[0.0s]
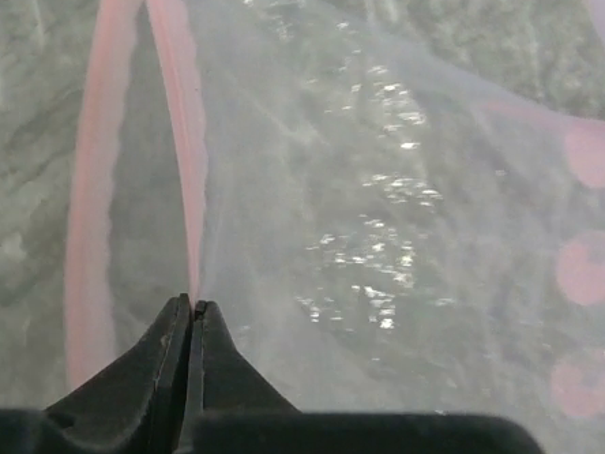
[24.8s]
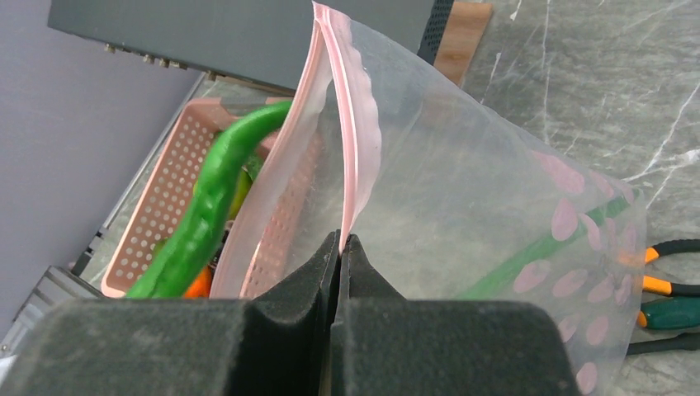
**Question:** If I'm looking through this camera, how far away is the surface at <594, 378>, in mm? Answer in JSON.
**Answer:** {"estimate_mm": 315}

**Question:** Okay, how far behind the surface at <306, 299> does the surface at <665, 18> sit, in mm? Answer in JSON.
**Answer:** {"estimate_mm": 373}

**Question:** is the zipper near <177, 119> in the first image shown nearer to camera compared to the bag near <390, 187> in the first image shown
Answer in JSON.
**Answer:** {"estimate": true}

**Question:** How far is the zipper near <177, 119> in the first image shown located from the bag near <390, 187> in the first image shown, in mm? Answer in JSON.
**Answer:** {"estimate_mm": 97}

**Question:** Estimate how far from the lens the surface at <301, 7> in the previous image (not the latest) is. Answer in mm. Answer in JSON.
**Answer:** {"estimate_mm": 248}

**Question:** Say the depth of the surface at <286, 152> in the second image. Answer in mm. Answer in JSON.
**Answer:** {"estimate_mm": 161}

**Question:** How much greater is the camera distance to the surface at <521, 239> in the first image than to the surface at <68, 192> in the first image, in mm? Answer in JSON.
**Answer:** {"estimate_mm": 109}

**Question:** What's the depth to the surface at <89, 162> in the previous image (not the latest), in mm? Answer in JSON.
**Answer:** {"estimate_mm": 191}

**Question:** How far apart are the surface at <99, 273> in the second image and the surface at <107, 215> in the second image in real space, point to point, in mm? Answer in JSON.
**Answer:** {"estimate_mm": 121}

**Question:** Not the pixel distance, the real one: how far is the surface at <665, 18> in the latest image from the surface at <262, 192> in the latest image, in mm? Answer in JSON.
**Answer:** {"estimate_mm": 567}

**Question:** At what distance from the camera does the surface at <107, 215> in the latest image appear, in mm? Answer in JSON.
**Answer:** {"estimate_mm": 645}

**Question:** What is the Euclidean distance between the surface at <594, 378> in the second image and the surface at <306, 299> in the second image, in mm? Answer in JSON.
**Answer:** {"estimate_mm": 354}

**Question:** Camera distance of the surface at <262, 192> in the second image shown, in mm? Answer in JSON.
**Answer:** {"estimate_mm": 171}

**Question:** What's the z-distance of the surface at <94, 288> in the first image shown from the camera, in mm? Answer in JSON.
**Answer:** {"estimate_mm": 186}

